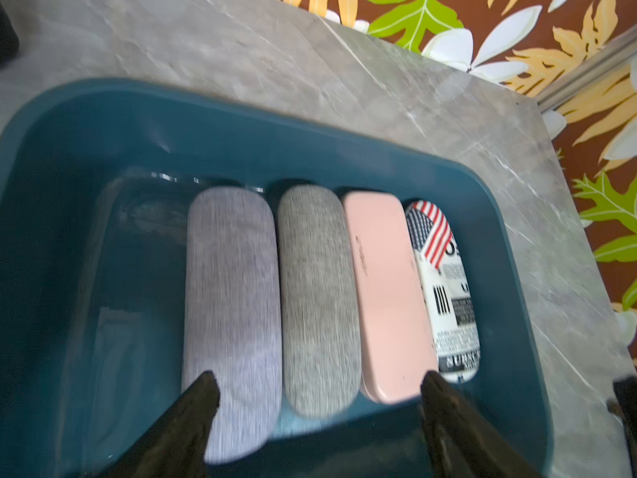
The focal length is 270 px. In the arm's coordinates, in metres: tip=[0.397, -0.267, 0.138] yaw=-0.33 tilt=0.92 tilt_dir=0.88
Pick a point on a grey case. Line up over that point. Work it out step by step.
Grey case: at (319, 297)
Where the gripper would land: (262, 370)
Gap right in the image ≈ 0.036 m
Gap up in the image ≈ 0.043 m
Image right, in the arm's axes = (cos(yaw), sin(yaw)) = (cos(-0.33), sin(-0.33)) = (0.946, -0.324)
Image up, in the arm's axes = (-sin(yaw), cos(yaw)) = (0.324, 0.946)
Move = gap right · image right + gap up · image up = 0.036 · (0.946, -0.324) + 0.043 · (0.324, 0.946) = (0.048, 0.029) m
Goal = tip + move = (0.397, -0.267) + (0.048, 0.029) = (0.445, -0.238) m
Distance to move = √(0.048² + 0.029²) = 0.056 m
Lined up to begin with (within 0.02 m)? 0.056 ≥ 0.02, so no
